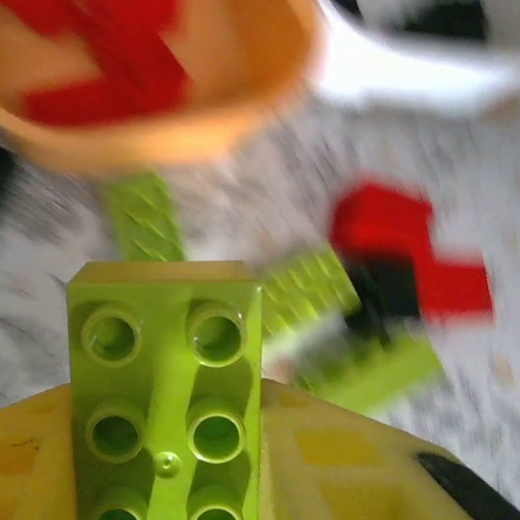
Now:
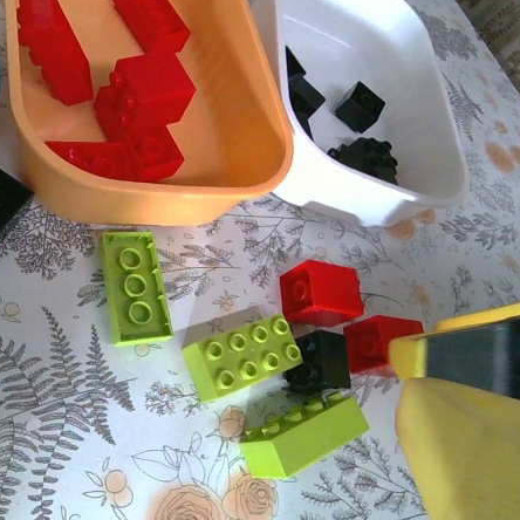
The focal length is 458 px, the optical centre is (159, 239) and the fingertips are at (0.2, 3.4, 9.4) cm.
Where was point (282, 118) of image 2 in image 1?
out of view
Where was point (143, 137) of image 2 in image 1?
[130, 57]
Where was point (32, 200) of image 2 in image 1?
[21, 161]
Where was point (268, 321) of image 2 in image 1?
[315, 261]
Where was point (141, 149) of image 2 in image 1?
[132, 74]
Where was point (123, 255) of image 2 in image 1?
[133, 207]
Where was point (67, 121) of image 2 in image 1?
[48, 57]
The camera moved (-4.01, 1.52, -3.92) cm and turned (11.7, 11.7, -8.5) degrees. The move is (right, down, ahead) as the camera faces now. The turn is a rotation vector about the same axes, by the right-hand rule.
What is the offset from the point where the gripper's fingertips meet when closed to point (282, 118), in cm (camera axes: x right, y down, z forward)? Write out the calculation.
In image 1: out of view, so can't triangulate
Estimated depth ≈ 27.8 cm
Right of the camera = (x − centre x) × depth / focal length = (282 − 159) × 27.8 / 458 = 7.5 cm
Down from the camera = (y − centre y) × depth / focal length = (118 − 239) × 27.8 / 458 = -7.3 cm
From the fingertips = (right, down, depth) − fingertips = (7.5, -7.3, 27.8) − (0.2, 3.4, 9.4) = (7.3, -10.7, 18.4) cm
Is that point where the fingertips would close? no
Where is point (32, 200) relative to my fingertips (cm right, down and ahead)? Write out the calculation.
In image 1: (21, 161)
Lens distortion: small
Corrected for the turn = (21, 161) rotated by (-11.7, -11.7, 8.5) degrees = (-78, 225)
Shift in x = -78 − 32 = -110 px
Pixels from centre = -78 − 159 = -237 px
Depth = (focal length × move right − pixels from centre × move ahead) / shift = (458 × (-4.01) − (-237) × (-3.92)) / (-110) = (-1836.58 − 929.04) / (-110) = -2765.62 / (-110) = 25.1 cm
Right of the camera = (x − centre x) × depth / focal length = (32 − 159) × 25.1 / 458 = -7.0 cm
Down from the camera = (y − centre y) × depth / focal length = (200 − 239) × 25.1 / 458 = -2.1 cm
From the fingertips = (right, down, depth) − fingertips = (-7.0, -2.1, 25.1) − (0.2, 3.4, 9.4) = (-7.2, -5.5, 15.7) cm
Is that point where the fingertips would close? no
